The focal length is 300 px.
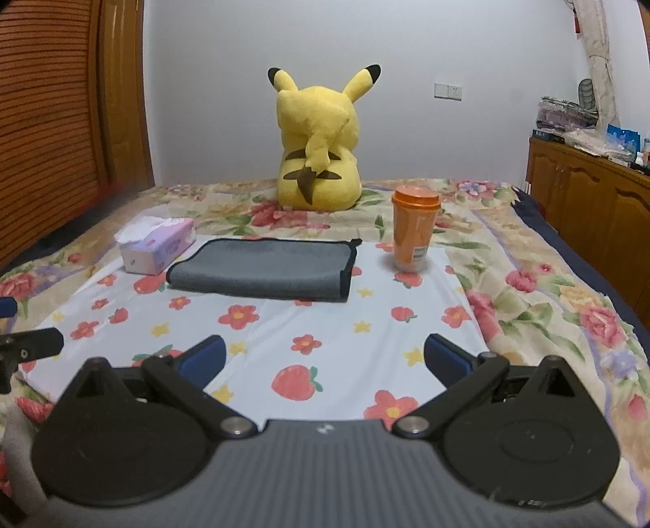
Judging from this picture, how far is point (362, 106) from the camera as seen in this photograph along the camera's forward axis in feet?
5.082

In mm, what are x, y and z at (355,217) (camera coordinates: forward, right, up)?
(756, 70, 124)

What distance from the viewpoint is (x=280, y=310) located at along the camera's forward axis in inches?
15.99

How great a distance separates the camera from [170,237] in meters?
0.516

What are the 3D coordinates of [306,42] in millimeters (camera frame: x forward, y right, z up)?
(1376, -119, 1289)

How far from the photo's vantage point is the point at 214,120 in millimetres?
1646

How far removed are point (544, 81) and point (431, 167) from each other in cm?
102.8

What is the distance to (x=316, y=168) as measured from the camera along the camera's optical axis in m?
0.728

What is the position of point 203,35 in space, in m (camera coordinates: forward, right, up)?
(1.354, -0.783, 1.456)

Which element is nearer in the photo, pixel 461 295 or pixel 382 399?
pixel 382 399

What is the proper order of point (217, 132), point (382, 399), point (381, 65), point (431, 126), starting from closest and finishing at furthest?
1. point (382, 399)
2. point (381, 65)
3. point (431, 126)
4. point (217, 132)

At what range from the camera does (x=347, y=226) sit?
71.5cm

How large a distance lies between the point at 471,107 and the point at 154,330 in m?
1.857

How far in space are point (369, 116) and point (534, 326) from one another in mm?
1545

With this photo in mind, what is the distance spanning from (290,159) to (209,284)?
1.561 ft

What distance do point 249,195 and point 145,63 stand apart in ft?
5.243

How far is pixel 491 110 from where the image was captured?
1.436 m

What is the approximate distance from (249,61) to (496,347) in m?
1.867

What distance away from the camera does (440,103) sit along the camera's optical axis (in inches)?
58.22

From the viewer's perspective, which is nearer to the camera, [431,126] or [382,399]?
[382,399]

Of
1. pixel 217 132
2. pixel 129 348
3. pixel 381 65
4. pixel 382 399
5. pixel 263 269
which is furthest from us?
pixel 217 132

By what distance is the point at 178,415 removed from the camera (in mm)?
54

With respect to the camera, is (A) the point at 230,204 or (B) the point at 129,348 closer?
(B) the point at 129,348
